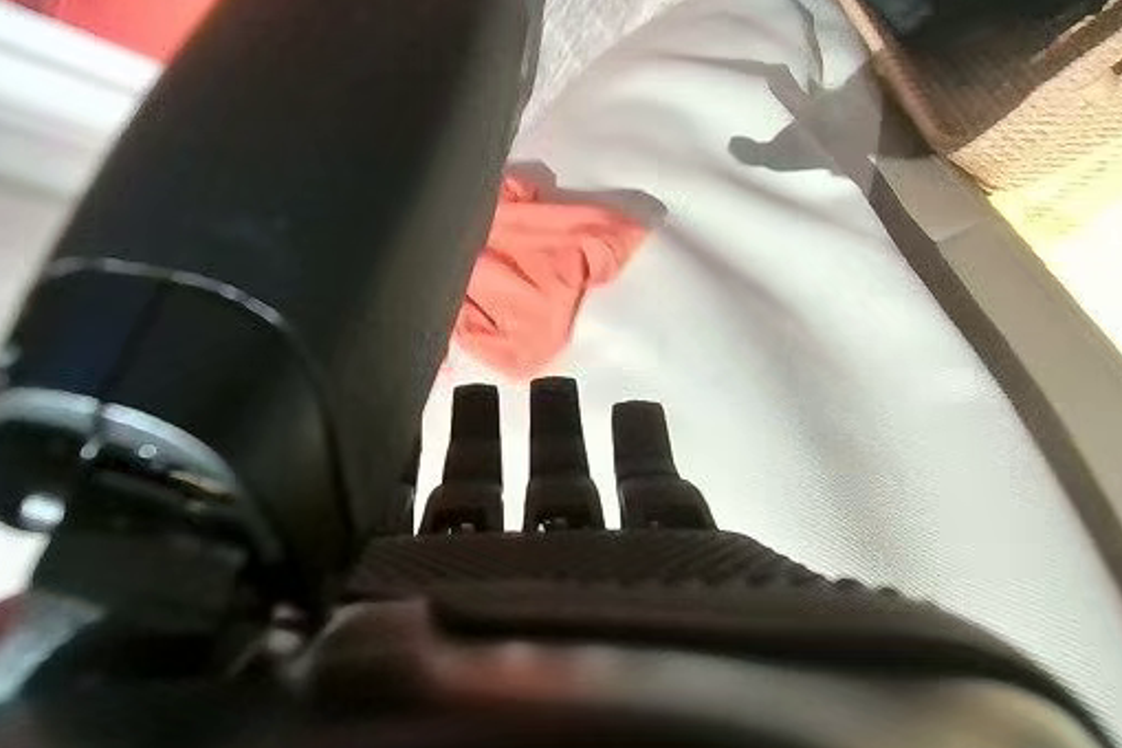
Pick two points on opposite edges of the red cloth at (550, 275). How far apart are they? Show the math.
Physical size ≈ 13.4 cm
Opposite edges: (516, 378), (575, 203)
Apparent size = √((575 − 516)² + (378 − 203)²) = 185 px
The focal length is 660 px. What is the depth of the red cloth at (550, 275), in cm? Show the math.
Distance = focal length × physical size / apparent size = 660 × 13.4 / 185 = 47.8 cm
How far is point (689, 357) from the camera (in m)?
0.42
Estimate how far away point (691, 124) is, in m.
0.52
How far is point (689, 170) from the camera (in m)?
0.50
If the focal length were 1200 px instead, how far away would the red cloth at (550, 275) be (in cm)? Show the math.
Distance = focal length × physical size / apparent size = 1200 × 13.4 / 185 = 86.9 cm
